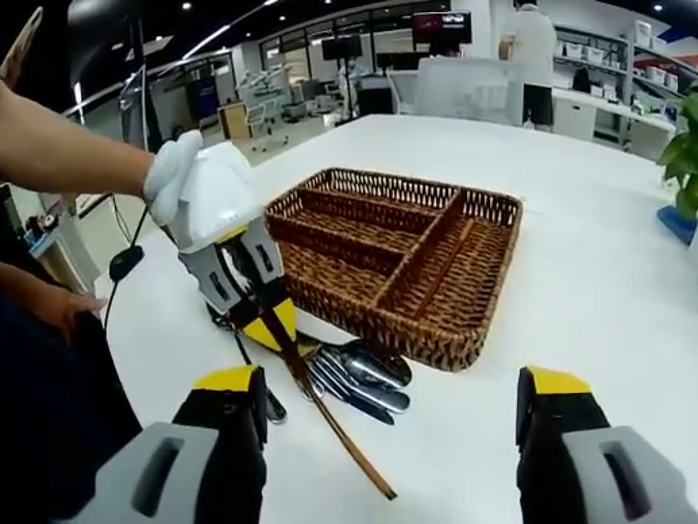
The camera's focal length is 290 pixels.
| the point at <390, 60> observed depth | 3.717 m. |
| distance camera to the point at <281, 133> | 4.287 m. |
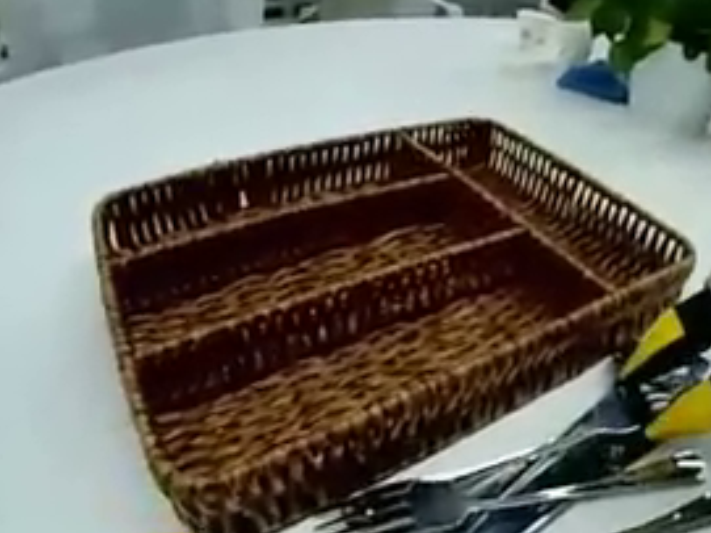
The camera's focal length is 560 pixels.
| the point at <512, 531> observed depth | 0.219 m. |
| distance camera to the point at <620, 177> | 0.530 m. |
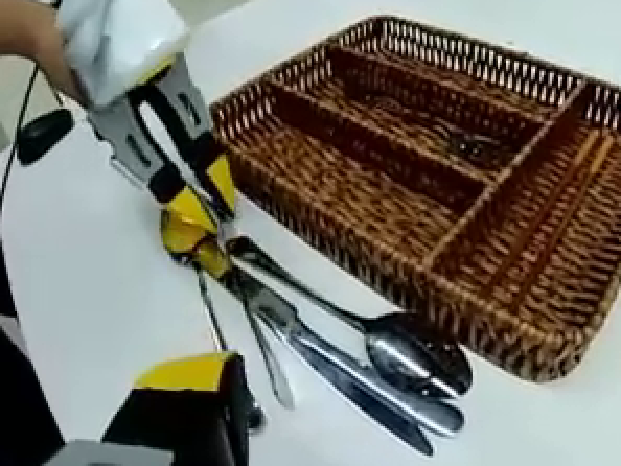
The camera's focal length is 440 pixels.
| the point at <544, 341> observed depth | 0.193 m. |
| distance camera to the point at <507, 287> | 0.264 m. |
